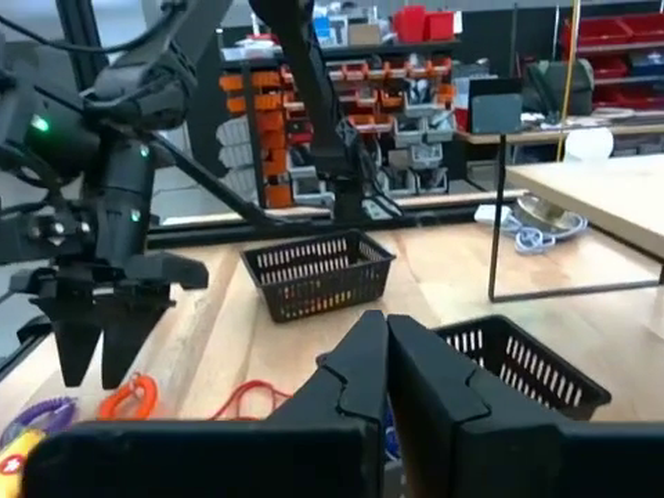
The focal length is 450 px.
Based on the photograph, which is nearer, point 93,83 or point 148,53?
point 148,53

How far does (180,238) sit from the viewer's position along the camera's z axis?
72.9 centimetres

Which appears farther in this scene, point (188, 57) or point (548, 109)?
point (548, 109)

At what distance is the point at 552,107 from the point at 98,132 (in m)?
2.78

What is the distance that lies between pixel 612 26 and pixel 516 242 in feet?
13.12

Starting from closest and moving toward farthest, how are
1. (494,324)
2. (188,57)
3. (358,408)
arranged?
(358,408) → (494,324) → (188,57)

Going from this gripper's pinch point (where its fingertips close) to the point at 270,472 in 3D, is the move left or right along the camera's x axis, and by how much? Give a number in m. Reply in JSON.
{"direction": "left", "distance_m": 0.017}

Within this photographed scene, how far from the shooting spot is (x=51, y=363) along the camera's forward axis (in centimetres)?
43.6

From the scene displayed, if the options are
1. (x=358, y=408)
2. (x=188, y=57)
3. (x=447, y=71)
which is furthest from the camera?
(x=447, y=71)

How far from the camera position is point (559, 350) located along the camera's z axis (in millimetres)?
393

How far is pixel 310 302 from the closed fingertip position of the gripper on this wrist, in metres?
0.37

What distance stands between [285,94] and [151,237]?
1780 millimetres

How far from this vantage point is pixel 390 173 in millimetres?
2290

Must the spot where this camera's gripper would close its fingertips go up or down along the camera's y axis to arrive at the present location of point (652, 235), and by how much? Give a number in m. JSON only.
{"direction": "up", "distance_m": 0.027}

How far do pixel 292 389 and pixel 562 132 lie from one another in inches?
83.36

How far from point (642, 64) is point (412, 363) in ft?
14.93

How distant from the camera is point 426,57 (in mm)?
2086

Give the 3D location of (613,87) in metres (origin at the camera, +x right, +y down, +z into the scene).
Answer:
(2.277, -1.302, 3.551)

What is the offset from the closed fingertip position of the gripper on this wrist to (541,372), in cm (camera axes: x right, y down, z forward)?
(13.4, 6.7, 19.9)

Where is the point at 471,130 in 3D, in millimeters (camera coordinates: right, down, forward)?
(667, -566, 2131)

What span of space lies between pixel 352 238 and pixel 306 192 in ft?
5.75

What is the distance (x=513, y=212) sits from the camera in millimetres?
657

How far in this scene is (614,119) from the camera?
2.31m

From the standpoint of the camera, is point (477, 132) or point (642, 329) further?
point (477, 132)

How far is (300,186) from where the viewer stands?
2.28 m

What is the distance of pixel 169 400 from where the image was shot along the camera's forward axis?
370 millimetres

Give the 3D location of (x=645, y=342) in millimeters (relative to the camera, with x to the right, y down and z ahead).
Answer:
(282, 84, 394)
